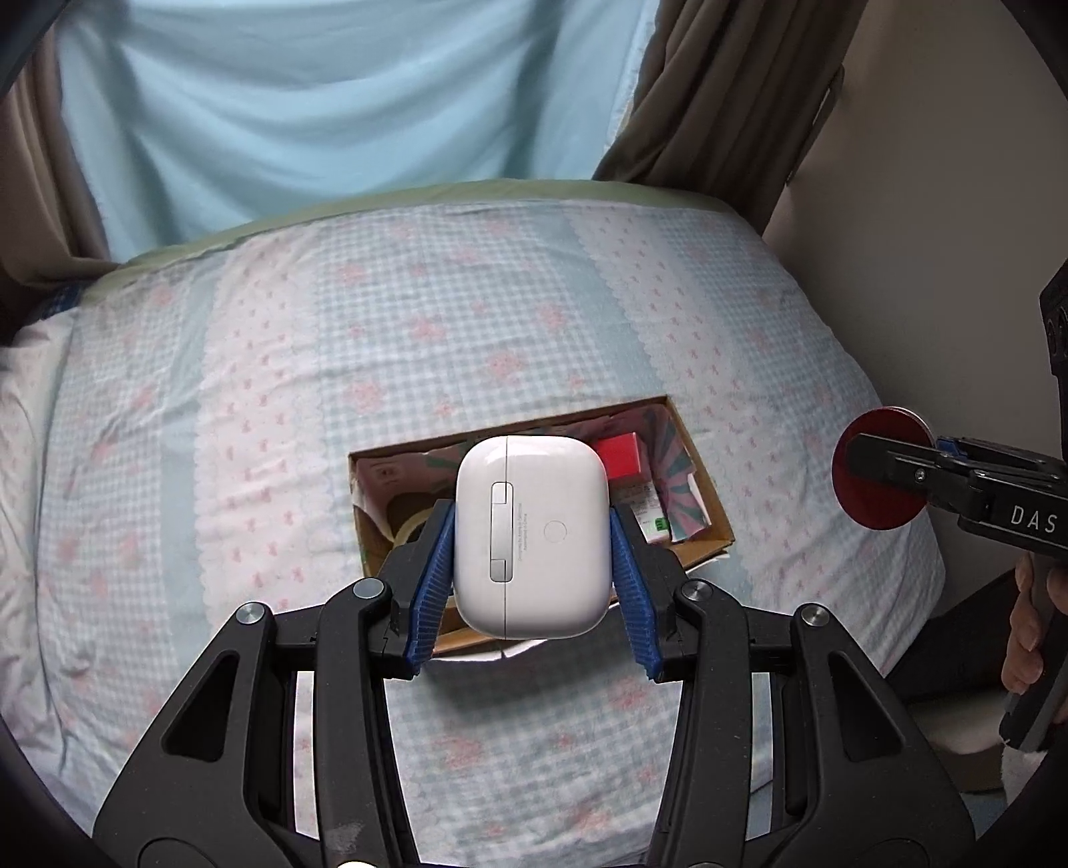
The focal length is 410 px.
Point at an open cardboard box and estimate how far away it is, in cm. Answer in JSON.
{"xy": [707, 494], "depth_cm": 36.5}
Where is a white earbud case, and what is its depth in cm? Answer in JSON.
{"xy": [532, 534], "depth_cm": 9.4}
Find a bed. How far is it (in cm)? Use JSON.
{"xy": [199, 400], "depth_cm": 39.3}
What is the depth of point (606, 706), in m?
0.323
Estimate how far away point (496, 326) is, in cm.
52.2
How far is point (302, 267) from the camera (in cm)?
51.7
